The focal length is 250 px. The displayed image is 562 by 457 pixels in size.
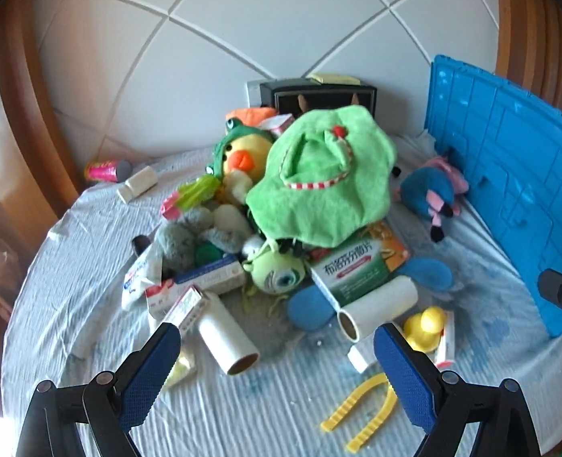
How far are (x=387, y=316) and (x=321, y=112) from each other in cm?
31.3

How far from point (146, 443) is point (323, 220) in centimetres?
36.6

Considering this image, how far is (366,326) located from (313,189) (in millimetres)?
173

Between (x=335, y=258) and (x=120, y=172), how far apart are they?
0.664m

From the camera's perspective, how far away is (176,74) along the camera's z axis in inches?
22.71

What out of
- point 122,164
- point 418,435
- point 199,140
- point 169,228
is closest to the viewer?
point 418,435

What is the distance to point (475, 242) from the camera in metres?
0.384

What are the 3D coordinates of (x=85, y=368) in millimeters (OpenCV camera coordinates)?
(-308, 208, 248)

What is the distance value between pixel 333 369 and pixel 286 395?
0.065 m

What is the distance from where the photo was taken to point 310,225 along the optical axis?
29.6cm

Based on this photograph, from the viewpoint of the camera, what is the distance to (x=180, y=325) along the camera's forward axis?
0.849 feet

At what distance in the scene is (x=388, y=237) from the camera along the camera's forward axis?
1.163 feet

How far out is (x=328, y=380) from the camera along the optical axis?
0.247m

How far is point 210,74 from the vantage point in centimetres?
59.9

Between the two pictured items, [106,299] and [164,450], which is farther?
[106,299]

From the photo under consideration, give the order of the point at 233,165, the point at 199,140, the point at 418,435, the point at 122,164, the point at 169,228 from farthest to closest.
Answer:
the point at 199,140 > the point at 122,164 > the point at 233,165 > the point at 169,228 > the point at 418,435

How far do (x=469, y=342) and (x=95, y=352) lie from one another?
1.866 ft

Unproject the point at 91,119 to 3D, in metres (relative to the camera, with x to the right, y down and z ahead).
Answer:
(-0.637, -0.390, 0.599)

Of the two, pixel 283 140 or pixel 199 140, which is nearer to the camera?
pixel 283 140

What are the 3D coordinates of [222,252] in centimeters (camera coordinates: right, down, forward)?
(-8.4, 3.3, 34.8)

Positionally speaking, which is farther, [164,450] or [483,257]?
[483,257]

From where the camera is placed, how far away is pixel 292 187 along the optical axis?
303mm

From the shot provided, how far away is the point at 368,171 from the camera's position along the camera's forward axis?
303mm
